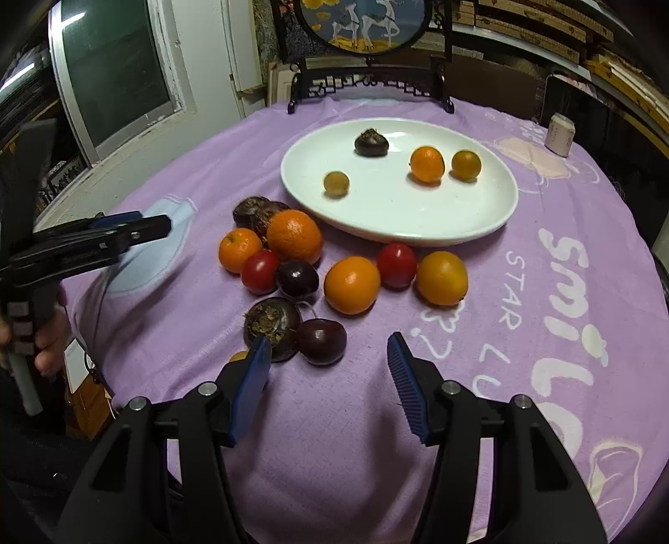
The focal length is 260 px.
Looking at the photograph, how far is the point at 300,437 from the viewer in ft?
0.400

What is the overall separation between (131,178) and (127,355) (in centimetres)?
118.4

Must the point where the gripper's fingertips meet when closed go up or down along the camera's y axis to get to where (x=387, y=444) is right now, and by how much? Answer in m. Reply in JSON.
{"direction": "down", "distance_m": 0.057}

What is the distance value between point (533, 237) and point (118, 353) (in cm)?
40.7

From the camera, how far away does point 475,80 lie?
78.2 cm

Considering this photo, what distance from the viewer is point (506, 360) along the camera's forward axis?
137mm

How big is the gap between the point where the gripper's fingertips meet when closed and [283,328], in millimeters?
35

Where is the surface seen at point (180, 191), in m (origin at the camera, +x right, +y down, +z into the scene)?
(-0.214, -0.116, 0.306)

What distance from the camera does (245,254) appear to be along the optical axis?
19.0 cm

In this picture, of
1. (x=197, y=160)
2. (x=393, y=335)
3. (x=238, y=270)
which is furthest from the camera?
(x=197, y=160)

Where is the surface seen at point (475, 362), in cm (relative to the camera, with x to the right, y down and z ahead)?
(9.4, 5.8, 14.1)

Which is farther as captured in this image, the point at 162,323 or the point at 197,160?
the point at 197,160

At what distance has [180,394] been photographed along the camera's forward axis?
0.132 m

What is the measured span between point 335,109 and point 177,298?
472mm

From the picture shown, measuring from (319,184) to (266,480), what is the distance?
0.866 ft

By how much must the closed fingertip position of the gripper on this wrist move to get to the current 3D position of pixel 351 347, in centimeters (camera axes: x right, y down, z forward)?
(1.2, 1.0, 2.9)

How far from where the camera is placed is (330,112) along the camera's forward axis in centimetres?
43.8

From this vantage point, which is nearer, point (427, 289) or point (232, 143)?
point (427, 289)

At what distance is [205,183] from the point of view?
30.8cm

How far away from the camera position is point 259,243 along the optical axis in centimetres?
20.1

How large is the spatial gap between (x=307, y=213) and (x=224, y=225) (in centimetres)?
8.7

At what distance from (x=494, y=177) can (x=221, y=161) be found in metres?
0.378

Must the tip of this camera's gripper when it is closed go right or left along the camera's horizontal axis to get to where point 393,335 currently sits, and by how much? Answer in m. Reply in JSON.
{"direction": "right", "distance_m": 0.029}

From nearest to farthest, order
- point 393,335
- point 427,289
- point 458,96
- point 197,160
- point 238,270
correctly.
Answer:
point 393,335 < point 427,289 < point 238,270 < point 197,160 < point 458,96

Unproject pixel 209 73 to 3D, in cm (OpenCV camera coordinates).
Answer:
(-65.1, -106.7, 94.1)

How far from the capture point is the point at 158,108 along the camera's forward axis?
0.887 m
